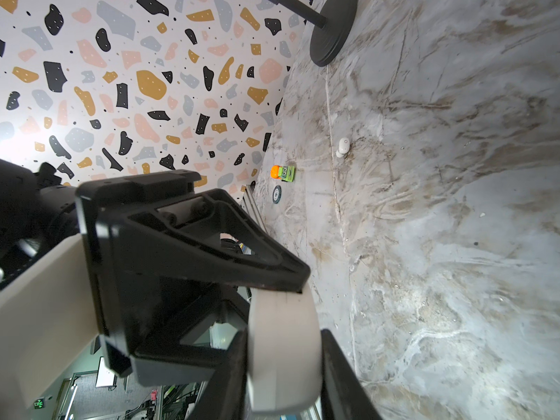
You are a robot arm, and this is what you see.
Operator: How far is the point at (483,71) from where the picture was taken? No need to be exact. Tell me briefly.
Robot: Approximately 197mm.
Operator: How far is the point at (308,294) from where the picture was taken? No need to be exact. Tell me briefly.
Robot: Approximately 97mm.
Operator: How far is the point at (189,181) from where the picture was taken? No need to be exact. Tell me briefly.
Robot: Approximately 145mm.
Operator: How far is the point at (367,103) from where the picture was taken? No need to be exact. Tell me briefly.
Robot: Approximately 318mm.
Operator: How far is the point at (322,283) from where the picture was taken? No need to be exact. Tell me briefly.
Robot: Approximately 354mm.
